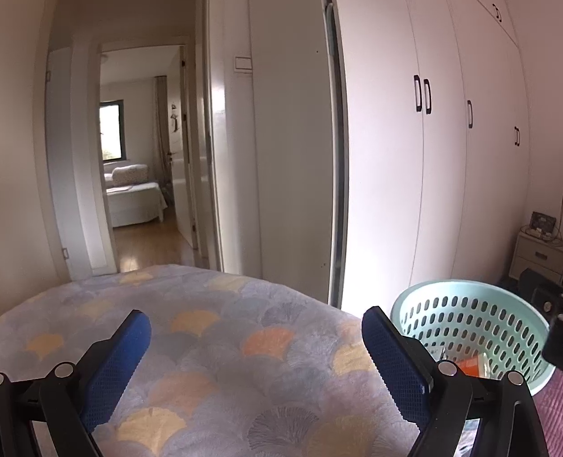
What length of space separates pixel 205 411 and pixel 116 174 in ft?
14.476

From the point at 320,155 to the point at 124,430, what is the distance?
721 millimetres

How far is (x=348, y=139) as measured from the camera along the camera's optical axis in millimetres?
634

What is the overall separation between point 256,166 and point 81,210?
1.611m

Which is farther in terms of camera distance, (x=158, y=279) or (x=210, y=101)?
(x=210, y=101)

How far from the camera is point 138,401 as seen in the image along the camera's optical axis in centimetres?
17.7

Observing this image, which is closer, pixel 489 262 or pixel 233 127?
pixel 233 127

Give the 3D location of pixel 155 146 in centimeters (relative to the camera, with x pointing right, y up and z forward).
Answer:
(-220.8, 148.4, 439.7)

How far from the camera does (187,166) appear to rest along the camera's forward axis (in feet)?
7.528

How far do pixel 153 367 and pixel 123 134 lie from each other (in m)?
5.020

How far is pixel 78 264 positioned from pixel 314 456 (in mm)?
2425

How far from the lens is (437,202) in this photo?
2.919ft

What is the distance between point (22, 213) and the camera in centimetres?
63.3

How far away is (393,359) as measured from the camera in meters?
0.081

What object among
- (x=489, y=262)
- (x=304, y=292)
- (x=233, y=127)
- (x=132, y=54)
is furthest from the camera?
(x=132, y=54)

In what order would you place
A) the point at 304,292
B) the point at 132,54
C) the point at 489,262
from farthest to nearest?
the point at 132,54 > the point at 489,262 > the point at 304,292

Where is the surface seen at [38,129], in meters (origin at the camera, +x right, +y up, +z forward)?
(-0.972, 0.418, 0.744)

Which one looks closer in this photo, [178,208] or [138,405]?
[138,405]

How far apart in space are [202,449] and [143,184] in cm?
398.1

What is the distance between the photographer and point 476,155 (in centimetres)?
97.7

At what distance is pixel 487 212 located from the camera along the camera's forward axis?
1.141 metres

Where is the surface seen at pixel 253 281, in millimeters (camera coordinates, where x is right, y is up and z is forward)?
(-38, -73, 375)

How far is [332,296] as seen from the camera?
2.602 ft
